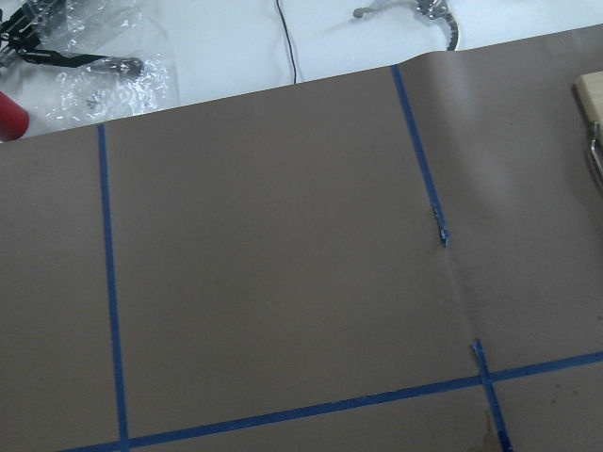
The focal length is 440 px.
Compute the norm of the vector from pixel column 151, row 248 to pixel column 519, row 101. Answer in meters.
0.495 m
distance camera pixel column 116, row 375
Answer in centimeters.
50.0 cm
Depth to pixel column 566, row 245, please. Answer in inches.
19.8 in
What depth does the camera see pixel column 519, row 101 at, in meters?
0.552 m
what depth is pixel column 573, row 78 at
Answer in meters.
0.554 m
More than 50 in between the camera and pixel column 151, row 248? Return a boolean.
False
